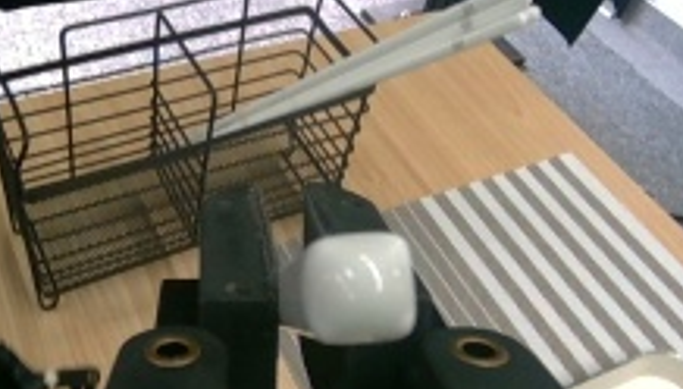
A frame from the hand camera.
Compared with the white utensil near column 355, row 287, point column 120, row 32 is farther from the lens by 1.444 meters.
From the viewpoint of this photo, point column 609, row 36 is 1.941 meters away.
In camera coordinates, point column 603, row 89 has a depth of 1.772 meters.
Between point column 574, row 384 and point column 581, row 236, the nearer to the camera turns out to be point column 574, row 384.
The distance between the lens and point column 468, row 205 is 0.523 meters.
